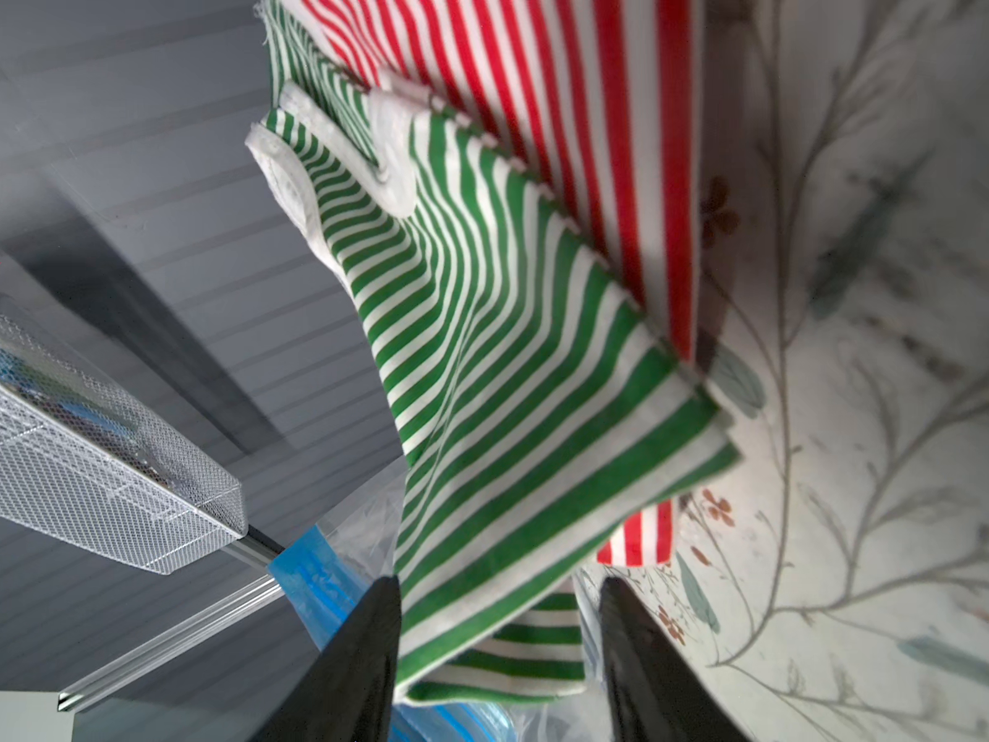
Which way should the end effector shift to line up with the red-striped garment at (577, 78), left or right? right
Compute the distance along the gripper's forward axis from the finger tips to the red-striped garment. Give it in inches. about 0.9 inches
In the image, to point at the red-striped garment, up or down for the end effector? up
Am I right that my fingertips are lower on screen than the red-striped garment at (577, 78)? yes
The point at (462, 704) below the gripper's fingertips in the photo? yes
